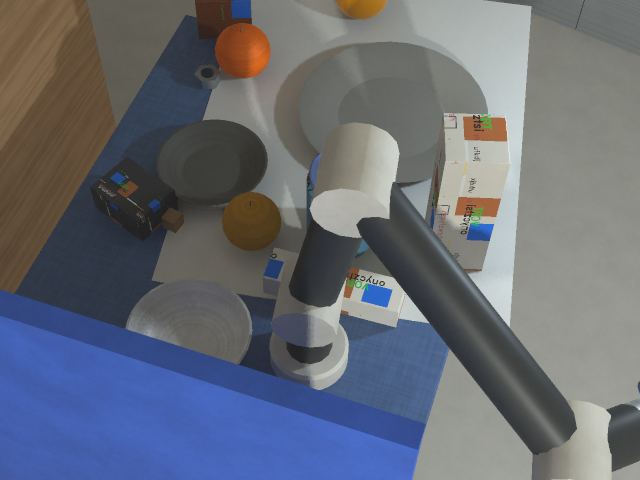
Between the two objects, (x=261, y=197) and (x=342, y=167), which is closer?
(x=342, y=167)

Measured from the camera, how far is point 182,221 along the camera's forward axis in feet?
4.169

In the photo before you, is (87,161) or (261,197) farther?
(87,161)

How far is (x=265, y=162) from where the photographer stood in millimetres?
1308

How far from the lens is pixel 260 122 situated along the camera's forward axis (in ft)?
4.521

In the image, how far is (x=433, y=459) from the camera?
1.860 m

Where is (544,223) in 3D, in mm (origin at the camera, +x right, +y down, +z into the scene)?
(496, -36, 2181)

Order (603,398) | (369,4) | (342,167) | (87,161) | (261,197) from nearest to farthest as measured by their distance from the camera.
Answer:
(342,167) < (261,197) < (369,4) < (87,161) < (603,398)

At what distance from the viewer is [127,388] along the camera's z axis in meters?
0.744

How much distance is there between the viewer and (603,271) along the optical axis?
6.921ft

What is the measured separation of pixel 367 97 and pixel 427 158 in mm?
139

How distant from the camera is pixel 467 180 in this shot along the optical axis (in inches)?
43.01

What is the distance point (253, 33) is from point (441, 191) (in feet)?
1.392

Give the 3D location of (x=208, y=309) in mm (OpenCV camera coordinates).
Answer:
(-135, 84, 1190)

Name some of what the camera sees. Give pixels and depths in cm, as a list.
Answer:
- plate [390,99]: 140.1 cm

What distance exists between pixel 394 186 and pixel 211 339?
0.399 metres

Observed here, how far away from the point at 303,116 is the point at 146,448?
64.0cm

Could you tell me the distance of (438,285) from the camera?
2.819ft
